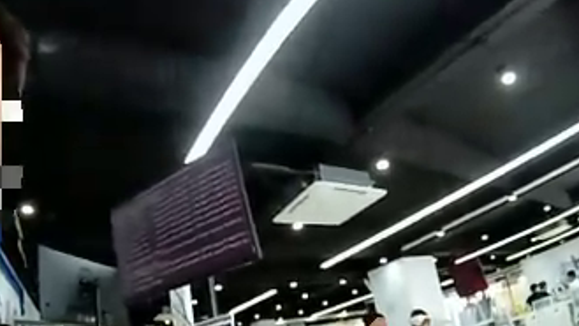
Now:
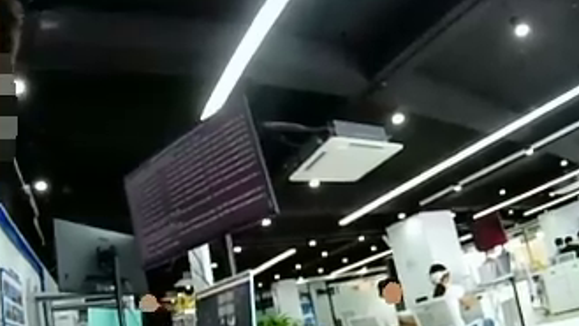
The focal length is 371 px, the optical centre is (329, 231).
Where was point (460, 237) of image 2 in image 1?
[441, 281]
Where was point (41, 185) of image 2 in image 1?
[27, 209]
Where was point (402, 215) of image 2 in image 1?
[383, 260]
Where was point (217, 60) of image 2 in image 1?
[209, 98]
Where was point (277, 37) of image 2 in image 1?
[269, 79]
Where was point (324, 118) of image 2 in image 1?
[310, 162]
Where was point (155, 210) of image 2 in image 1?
[140, 247]
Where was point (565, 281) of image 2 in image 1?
[546, 324]
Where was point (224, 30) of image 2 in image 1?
[217, 69]
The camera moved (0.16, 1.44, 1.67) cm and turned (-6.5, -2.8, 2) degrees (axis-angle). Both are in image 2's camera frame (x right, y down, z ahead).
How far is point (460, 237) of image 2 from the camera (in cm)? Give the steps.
Match in image 1: (441, 281)
Lens distortion: too large to triangulate
Estimated depth ≈ 571.7 cm
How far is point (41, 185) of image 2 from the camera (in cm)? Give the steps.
Match in image 1: (27, 209)
Lens distortion: too large to triangulate
Estimated depth ≈ 331.2 cm
